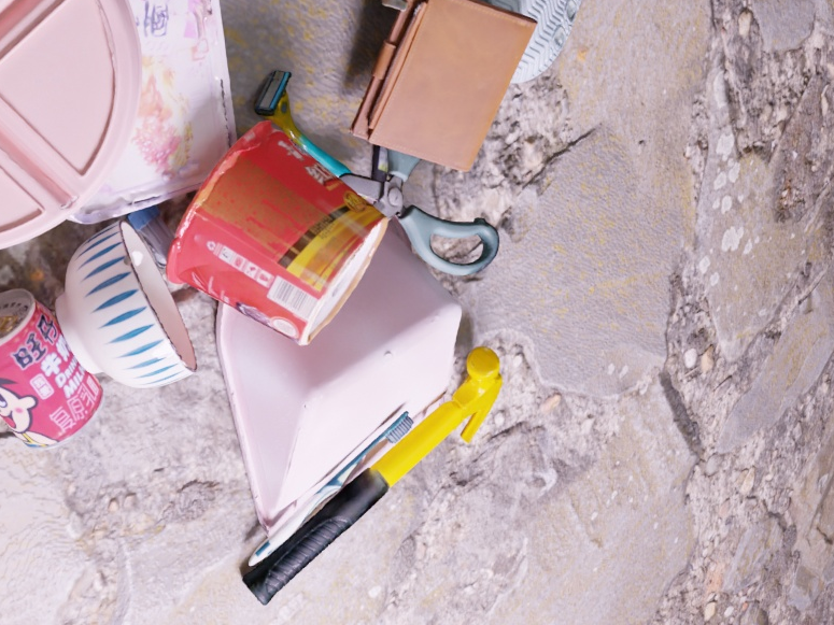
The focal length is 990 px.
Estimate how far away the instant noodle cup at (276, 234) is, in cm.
69.6
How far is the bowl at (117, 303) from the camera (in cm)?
67.3
